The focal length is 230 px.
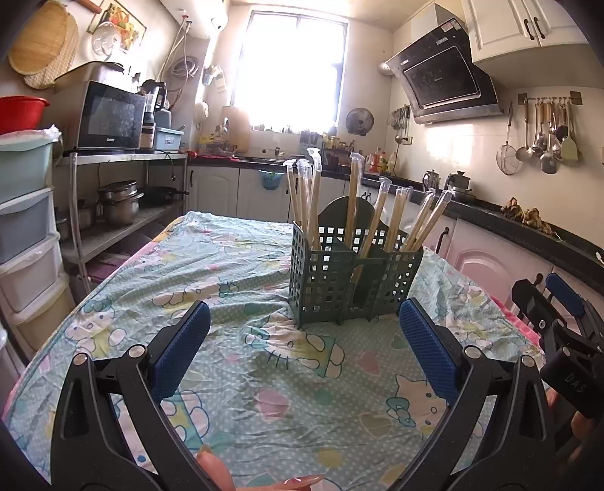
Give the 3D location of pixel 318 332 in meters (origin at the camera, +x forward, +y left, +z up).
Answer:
(0.276, -0.021, -0.115)

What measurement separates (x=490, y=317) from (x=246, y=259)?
1.650 feet

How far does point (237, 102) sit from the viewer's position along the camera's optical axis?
6.567 feet

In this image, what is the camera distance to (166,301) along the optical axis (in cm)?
27.9

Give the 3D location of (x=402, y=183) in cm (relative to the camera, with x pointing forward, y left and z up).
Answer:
(128.5, -61.2, 34.6)

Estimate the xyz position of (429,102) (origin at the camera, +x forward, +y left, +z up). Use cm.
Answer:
(128.3, -93.1, 100.3)

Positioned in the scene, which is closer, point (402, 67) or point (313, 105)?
point (402, 67)

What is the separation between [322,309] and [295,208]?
137 millimetres

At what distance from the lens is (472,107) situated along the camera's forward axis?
3.006 feet

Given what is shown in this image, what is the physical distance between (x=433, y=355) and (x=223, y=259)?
1.367 ft

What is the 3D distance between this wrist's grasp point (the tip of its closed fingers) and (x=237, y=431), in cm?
13.0

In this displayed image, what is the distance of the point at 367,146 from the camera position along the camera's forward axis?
2.181 meters

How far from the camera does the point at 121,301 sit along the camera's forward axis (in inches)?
9.85

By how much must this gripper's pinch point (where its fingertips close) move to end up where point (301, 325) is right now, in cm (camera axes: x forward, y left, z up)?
(15.7, 0.0, -7.5)

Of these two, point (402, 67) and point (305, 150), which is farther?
point (305, 150)

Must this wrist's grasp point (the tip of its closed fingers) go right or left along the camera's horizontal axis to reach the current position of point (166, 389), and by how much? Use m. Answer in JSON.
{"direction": "left", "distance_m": 0.047}

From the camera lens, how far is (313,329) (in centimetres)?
28.2

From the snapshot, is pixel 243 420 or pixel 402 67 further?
pixel 402 67

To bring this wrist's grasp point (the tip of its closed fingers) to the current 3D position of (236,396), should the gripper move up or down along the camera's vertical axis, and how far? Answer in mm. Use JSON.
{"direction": "down", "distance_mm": 106}

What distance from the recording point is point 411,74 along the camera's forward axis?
124.6 cm

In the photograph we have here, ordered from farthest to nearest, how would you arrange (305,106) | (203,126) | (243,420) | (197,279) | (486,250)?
(305,106) > (203,126) > (486,250) > (197,279) > (243,420)

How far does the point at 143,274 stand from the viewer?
326mm

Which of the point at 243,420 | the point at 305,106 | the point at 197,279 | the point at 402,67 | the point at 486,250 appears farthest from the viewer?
the point at 305,106

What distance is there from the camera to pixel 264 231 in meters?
0.631

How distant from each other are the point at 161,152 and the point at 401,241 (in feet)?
4.916

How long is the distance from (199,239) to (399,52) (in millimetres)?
1759

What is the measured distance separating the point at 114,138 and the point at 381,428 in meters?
1.128
